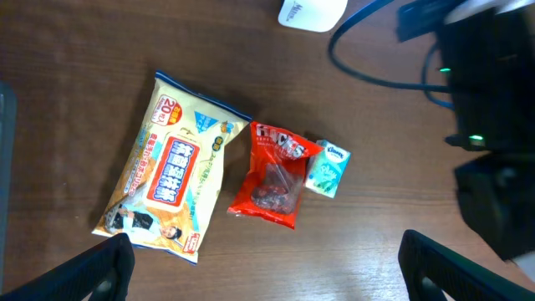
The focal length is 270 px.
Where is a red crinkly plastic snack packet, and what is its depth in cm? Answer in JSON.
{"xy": [266, 200], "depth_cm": 36.1}
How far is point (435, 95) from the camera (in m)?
0.492
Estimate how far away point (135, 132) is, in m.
0.367
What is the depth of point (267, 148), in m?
0.366
